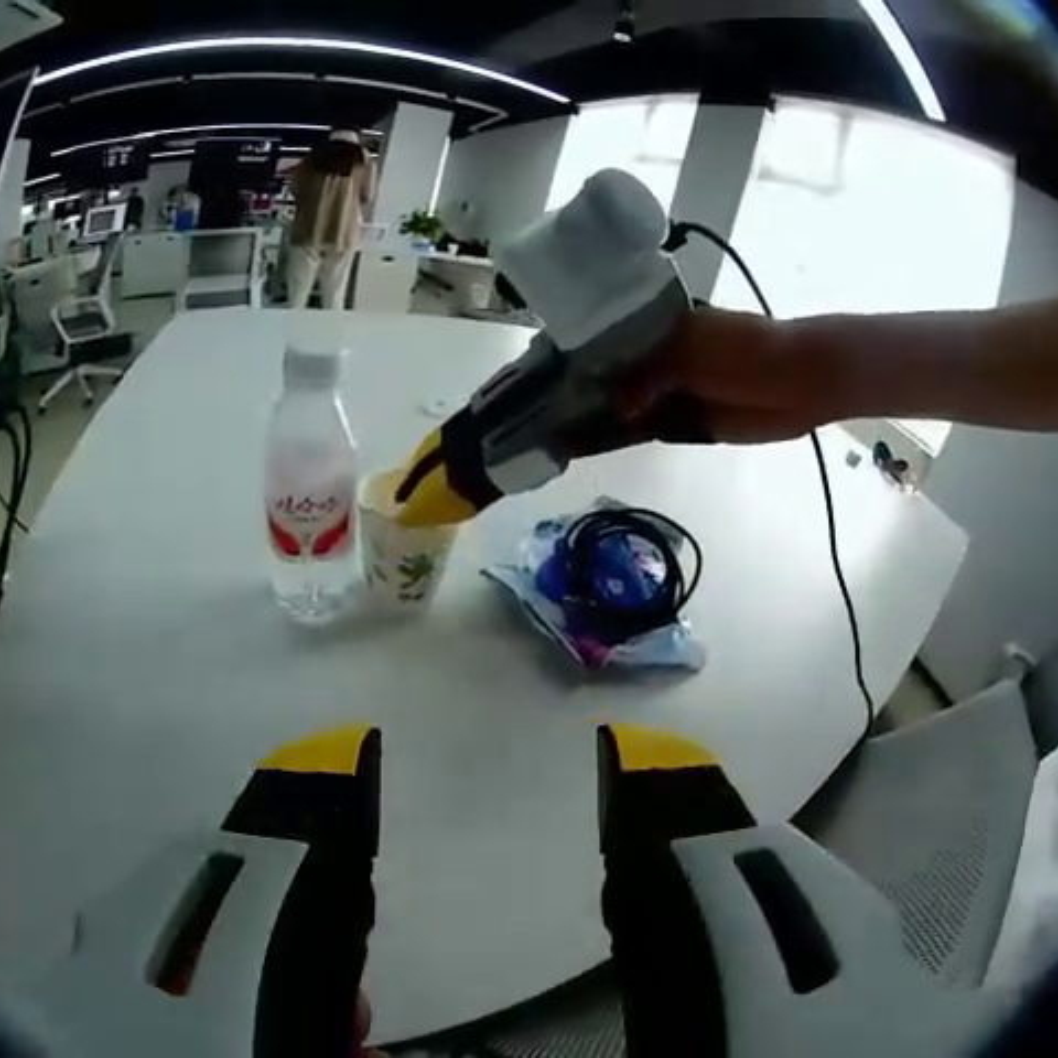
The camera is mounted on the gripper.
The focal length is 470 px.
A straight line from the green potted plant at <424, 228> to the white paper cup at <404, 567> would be 370cm long.
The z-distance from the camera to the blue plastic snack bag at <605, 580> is 35cm.
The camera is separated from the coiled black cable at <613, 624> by 32cm.
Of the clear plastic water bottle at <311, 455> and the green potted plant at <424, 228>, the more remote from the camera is the green potted plant.
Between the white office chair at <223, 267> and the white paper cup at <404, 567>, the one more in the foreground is the white paper cup.
